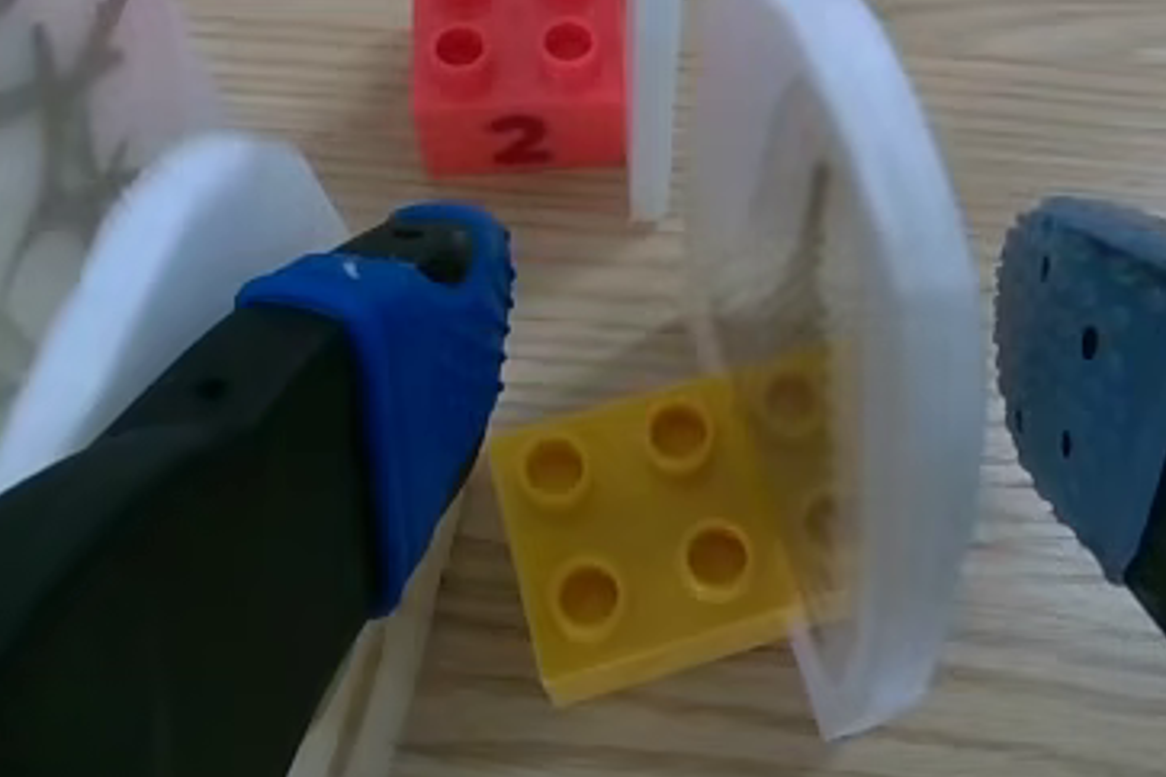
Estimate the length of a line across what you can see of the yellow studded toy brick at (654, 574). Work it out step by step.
True size ≈ 3.2 cm
Edge pixels: (608, 401), (680, 668)
Size in the image = √((680 - 608)² + (668 - 401)²) = 277 px
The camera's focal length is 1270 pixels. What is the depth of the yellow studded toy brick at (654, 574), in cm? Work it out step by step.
Distance from the camera = focal length · true size / size in the image = 1270 · 3.2 / 277 = 14.7 cm
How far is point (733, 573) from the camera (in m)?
0.147
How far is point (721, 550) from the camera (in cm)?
14.9
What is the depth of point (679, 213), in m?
0.197
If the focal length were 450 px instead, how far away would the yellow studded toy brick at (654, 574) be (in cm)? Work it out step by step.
Distance from the camera = focal length · true size / size in the image = 450 · 3.2 / 277 = 5.2 cm
